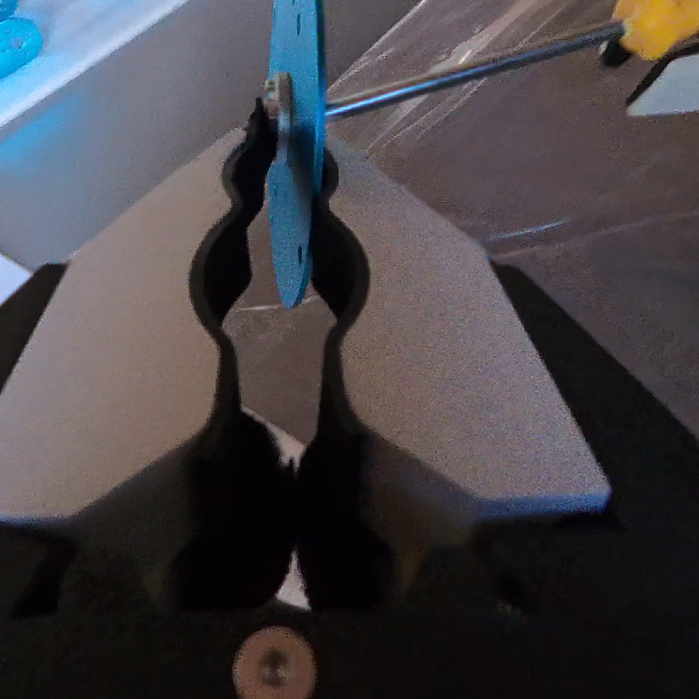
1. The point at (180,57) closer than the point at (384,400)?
no
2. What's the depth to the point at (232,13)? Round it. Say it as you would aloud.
twelve inches
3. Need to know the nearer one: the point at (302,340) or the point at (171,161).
the point at (302,340)
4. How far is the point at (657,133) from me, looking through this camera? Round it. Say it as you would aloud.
nine inches
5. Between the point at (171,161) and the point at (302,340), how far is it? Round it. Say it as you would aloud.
four inches
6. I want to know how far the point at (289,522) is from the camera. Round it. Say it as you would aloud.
eight inches
